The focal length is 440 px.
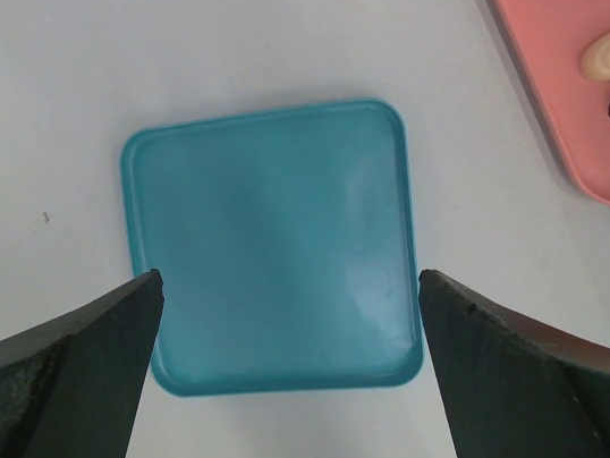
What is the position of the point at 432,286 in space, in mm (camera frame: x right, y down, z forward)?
(39, 17, 136)

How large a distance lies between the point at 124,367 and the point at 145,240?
0.646 ft

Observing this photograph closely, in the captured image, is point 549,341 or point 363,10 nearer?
point 549,341

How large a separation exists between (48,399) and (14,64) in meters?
0.296

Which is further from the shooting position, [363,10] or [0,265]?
[0,265]

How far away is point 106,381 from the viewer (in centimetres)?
10.4

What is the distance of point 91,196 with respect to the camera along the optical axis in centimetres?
30.0

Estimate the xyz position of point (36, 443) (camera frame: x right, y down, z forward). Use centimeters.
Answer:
(-4.7, 3.8, 7.7)

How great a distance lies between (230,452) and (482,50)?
319 millimetres

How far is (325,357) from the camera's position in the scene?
0.989 feet

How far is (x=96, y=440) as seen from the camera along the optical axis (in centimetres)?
10.0

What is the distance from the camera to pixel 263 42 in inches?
10.87

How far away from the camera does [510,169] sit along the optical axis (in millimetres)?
275

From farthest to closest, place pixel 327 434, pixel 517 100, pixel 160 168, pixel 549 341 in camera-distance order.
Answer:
pixel 327 434
pixel 160 168
pixel 517 100
pixel 549 341

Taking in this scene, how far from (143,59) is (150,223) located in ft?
0.354

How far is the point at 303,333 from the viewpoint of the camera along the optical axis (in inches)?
11.83

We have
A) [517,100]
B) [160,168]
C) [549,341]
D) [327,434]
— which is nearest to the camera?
[549,341]

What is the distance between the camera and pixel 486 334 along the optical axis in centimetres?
9.8

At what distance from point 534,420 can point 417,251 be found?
21.1 centimetres

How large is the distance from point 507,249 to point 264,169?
16.3cm

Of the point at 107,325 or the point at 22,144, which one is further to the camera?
the point at 22,144

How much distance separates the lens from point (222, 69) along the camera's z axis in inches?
11.06

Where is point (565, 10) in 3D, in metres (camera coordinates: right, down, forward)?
(0.150, -0.126, 0.256)
